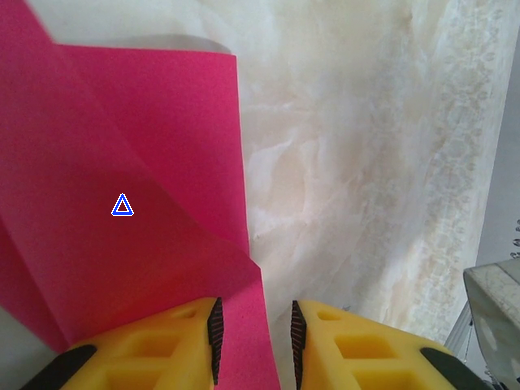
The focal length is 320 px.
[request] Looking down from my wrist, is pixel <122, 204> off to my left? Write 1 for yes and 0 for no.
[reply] 1
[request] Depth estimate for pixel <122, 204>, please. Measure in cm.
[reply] 6.9cm.
